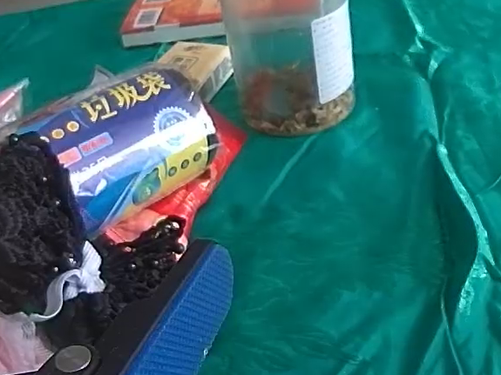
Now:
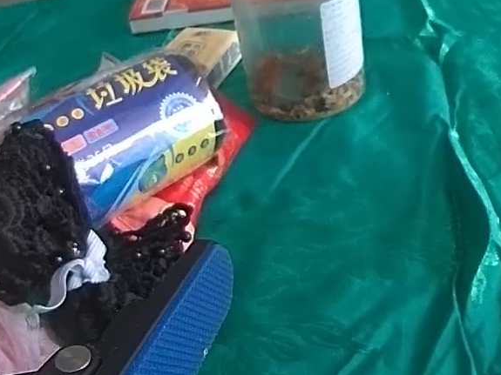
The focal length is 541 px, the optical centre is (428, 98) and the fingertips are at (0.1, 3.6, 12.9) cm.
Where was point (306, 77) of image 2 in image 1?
[296, 92]
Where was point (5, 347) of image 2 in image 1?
[1, 355]
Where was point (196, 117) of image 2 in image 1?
[189, 131]
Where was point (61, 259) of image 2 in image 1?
[57, 269]
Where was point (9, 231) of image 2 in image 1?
[6, 240]
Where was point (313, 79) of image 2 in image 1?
[303, 94]
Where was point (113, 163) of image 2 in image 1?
[107, 176]
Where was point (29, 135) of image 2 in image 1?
[25, 146]
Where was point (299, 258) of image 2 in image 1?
[288, 270]
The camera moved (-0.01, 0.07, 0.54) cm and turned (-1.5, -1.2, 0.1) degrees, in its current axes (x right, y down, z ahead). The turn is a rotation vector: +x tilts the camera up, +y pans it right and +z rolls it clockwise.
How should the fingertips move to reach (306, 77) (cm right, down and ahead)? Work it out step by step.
Match in image 1: (296, 92)
Lens distortion: small
With the camera's turn undone = (296, 92) rotated by (1.5, 1.2, -0.1) degrees = (308, 78)
Parallax in x = 308 − 306 = 2 px, too small to triangulate
Depth ≈ 33.5 cm
Right of the camera ≈ -7.7 cm
Down from the camera ≈ -1.4 cm
Offset = (right, down, depth) − fingertips = (-7.7, -1.4, 33.5) − (0.1, 3.6, 12.9) = (-7.8, -5.0, 20.6) cm
Between the fingers? no
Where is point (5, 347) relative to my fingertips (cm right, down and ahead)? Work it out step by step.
Match in image 1: (1, 355)
Lens distortion: too large to triangulate
Depth ≈ 13.6 cm
Right of the camera ≈ -15.5 cm
Down from the camera ≈ 9.2 cm
Offset = (right, down, depth) − fingertips = (-15.5, 9.2, 13.6) − (0.1, 3.6, 12.9) = (-15.6, 5.6, 0.7) cm
Between the fingers? no
